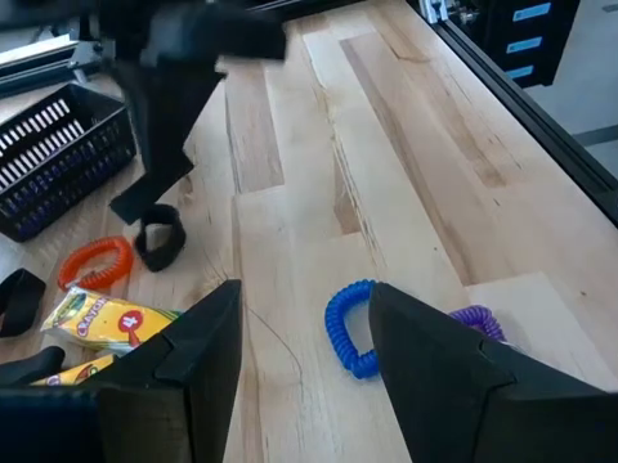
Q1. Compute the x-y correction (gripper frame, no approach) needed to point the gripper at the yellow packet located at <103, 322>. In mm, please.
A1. In the wrist camera view, aligning the jaws with the yellow packet located at <103, 322> takes a move of 109 millimeters left and 78 millimeters down.

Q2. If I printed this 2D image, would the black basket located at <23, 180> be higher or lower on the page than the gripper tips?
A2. In the 2D image, the black basket located at <23, 180> appears higher than the gripper tips.

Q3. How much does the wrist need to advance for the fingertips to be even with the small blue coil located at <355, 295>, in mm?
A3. Ignoring sideways offset, the small blue coil located at <355, 295> is ahead of the fingertips along the approach axis by 117 millimeters.

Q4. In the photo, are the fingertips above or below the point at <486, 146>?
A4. The fingertips appear below the point at <486, 146> in the photo.

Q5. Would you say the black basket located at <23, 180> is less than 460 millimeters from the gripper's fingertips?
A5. yes

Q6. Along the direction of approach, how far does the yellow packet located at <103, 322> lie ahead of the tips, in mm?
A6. The forward distance from the fingertips along the approach axis to the yellow packet located at <103, 322> is 118 millimeters.

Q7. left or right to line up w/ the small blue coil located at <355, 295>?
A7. Horizontally, the small blue coil located at <355, 295> is offset from the gripper to the right.

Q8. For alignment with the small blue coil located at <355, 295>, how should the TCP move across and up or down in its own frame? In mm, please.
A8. The alignment correction needed for the small blue coil located at <355, 295> in the tool frame is 40 millimeters right and 59 millimeters down.

